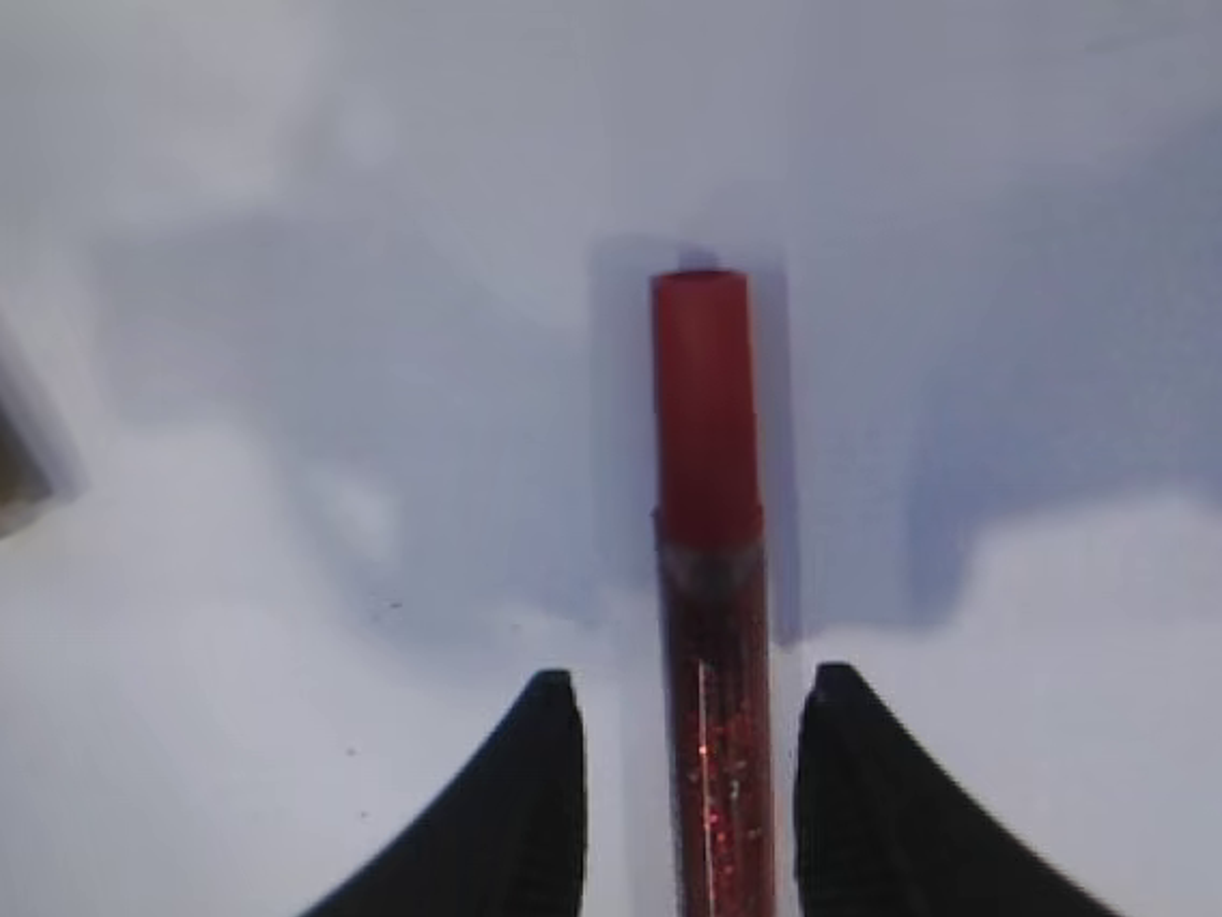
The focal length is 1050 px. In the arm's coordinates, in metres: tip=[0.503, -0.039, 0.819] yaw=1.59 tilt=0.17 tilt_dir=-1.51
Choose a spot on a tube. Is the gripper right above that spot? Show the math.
Tube: pixel (708, 431)
Where the gripper would land: (700, 625)
Error right in the picture: about 0.000 m
Error up in the picture: about 0.025 m
Picture right, in the arm's axes = (cos(yaw), sin(yaw)) = (cos(1.59), sin(1.59)) = (-0.019, 1.000)
Picture up, in the arm's axes = (-sin(yaw), cos(yaw)) = (-1.000, -0.019)
Move = error right * picture right + error up * picture up = 0.000 * (-0.019, 1.000) + 0.025 * (-1.000, -0.019) = (-0.025, 0.000) m
New position = tip + move = (0.503, -0.039) + (-0.025, 0.000) = (0.478, -0.039) m
Length of the move = sqrt((-0.025)^2 + 0.000^2) = 0.025 m
Lined up (within 0.02 m)? 0.025 >= 0.02, so no
